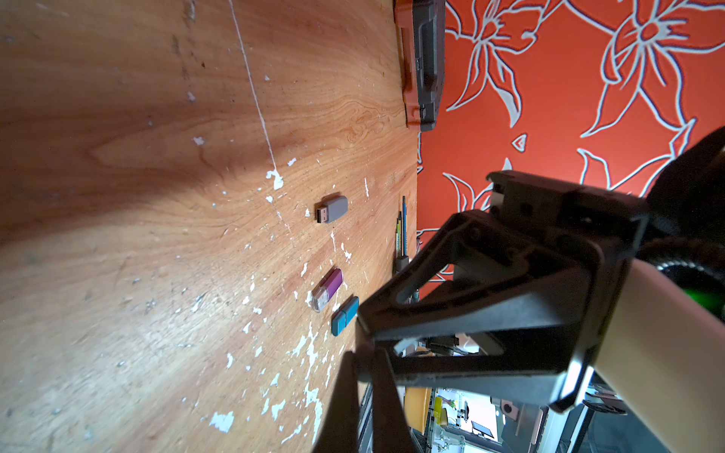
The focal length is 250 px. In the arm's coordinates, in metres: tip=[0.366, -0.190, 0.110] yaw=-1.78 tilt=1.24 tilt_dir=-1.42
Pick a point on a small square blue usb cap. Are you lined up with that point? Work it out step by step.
Small square blue usb cap: at (346, 313)
Going straight down, the gripper lands at: (197, 320)
Gap right in the picture ≈ 0.161 m
Gap up in the picture ≈ -0.070 m, ignoring height (the point only appears above the landing spot because of the viewpoint)
Picture right, in the arm's axes = (cos(yaw), sin(yaw)) = (cos(-1.78), sin(-1.78)) = (-0.208, -0.978)
Picture up, in the arm's axes = (-sin(yaw), cos(yaw)) = (0.978, -0.208)
Move = gap right · picture right + gap up · picture up = 0.161 · (-0.208, -0.978) + (-0.070) · (0.978, -0.208) = (-0.102, -0.143) m
Target = tip + move = (0.366, -0.190) + (-0.102, -0.143) = (0.264, -0.333) m
Distance to move = √((-0.102)² + (-0.143)²) = 0.176 m
Lined up (within 0.02 m)? 0.176 ≥ 0.02, so no
